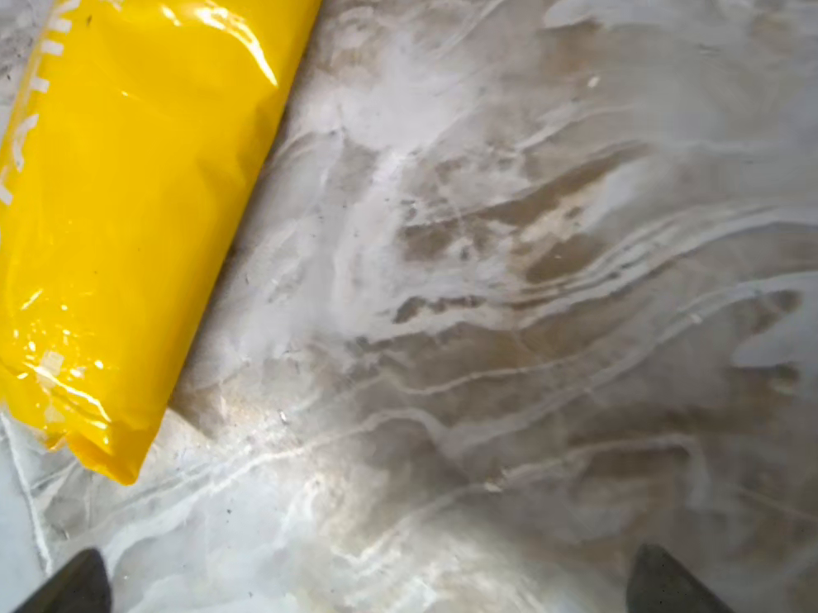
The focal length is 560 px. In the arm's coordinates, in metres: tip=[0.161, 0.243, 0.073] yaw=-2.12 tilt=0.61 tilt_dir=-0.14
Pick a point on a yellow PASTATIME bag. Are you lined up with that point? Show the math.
Yellow PASTATIME bag: at (154, 90)
Going straight down, the gripper lands at: (423, 474)
Error right in the image ≈ -0.065 m
Error up in the image ≈ 0.096 m
Image right, in the arm's axes = (cos(yaw), sin(yaw)) = (cos(-2.12), sin(-2.12)) = (-0.522, -0.853)
Image up, in the arm's axes = (-sin(yaw), cos(yaw)) = (0.853, -0.522)
Move = error right * image right + error up * image up = -0.065 * (-0.522, -0.853) + 0.096 * (0.853, -0.522) = (0.116, 0.005) m
New position = tip + move = (0.161, 0.243) + (0.116, 0.005) = (0.277, 0.248) m
Distance to move = sqrt(0.116^2 + 0.005^2) = 0.116 m
Lined up (within 0.02 m)? 0.116 >= 0.02, so no
